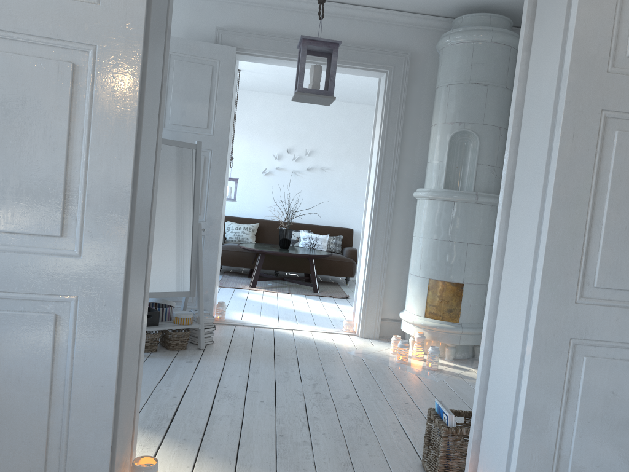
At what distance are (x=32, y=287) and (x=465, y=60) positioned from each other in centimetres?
368

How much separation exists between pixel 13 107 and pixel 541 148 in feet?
5.29

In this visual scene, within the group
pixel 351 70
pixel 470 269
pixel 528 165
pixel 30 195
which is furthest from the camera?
pixel 351 70

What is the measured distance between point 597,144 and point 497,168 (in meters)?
2.71

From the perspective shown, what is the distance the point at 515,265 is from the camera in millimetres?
1914

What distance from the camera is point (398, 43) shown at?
4.70 metres

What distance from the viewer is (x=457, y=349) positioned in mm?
4388

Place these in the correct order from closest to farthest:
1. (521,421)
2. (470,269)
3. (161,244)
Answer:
1. (521,421)
2. (161,244)
3. (470,269)

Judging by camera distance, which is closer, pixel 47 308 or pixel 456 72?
pixel 47 308

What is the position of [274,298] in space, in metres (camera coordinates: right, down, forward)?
(-0.47, 0.61, 6.38)

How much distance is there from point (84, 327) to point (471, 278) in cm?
327

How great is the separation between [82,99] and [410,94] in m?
3.64

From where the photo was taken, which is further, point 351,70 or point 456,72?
point 351,70

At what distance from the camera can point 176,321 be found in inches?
152

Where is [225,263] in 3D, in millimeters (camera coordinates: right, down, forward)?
(-1266, 246, 7717)

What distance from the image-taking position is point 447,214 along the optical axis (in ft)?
14.0

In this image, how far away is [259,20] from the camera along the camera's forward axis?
181 inches

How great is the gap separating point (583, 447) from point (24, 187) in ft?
6.17

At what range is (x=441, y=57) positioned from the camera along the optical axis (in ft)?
14.6

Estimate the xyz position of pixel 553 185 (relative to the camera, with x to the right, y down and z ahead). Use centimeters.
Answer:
(74, -19, 168)

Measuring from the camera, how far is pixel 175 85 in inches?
174

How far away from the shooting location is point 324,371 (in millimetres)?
3703
